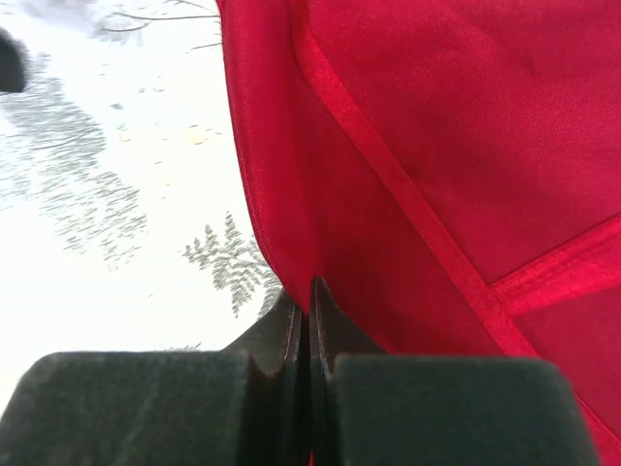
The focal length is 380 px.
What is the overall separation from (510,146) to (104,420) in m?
0.132

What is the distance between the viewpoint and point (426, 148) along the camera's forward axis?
131 mm

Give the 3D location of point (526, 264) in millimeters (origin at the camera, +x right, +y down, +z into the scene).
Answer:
(74, 9, 129)

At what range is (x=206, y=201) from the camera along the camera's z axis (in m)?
0.163

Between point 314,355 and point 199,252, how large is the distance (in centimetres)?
10.6

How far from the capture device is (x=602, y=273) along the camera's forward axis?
123 millimetres

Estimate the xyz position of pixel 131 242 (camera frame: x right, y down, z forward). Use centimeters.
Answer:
(-8.4, 0.2, 17.8)

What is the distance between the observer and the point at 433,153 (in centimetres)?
13.1

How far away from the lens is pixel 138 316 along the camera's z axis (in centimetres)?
18.6

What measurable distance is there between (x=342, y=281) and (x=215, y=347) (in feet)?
0.241

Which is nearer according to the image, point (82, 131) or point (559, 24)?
point (559, 24)

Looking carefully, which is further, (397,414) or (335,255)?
(335,255)

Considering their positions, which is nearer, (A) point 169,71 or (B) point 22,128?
(A) point 169,71

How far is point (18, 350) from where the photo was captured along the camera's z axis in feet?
0.707

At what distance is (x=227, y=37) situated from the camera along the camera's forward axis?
5.02 inches

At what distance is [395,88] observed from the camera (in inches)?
5.08

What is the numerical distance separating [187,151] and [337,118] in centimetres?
6.7

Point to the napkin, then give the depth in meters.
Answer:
[445,146], 0.129 meters
